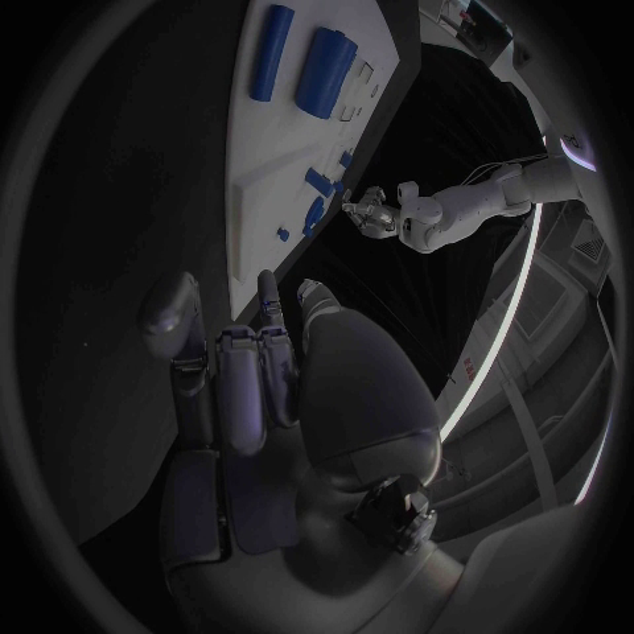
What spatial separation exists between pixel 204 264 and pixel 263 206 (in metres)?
0.071

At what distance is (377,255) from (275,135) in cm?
82.6

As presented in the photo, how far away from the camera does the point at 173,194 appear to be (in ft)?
0.260

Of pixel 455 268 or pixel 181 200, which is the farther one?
pixel 455 268

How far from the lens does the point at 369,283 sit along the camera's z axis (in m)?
0.904

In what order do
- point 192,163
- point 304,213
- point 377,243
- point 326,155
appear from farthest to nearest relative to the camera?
point 377,243 → point 304,213 → point 326,155 → point 192,163

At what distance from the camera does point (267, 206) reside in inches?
6.28

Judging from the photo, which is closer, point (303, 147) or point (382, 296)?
point (303, 147)

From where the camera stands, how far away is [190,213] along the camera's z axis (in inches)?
3.98

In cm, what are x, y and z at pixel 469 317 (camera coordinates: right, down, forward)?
(110.9, 0.4, 96.8)

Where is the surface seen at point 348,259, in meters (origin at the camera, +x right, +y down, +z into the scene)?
(0.179, -0.230, 0.864)

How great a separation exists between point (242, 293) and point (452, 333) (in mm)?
1318

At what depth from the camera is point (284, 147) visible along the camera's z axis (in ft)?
0.463

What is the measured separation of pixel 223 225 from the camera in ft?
0.474

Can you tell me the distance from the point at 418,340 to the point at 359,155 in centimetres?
94.2

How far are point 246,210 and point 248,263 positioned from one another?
6.7 cm

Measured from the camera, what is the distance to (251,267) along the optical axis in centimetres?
20.7

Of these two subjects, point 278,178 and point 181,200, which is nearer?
point 181,200

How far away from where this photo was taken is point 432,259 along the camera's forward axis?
833 mm

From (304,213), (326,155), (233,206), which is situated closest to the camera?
(233,206)

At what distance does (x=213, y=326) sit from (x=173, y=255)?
144mm

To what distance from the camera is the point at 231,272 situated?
18.9cm

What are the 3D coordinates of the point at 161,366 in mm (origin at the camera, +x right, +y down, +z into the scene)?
(-161, 43, 148)
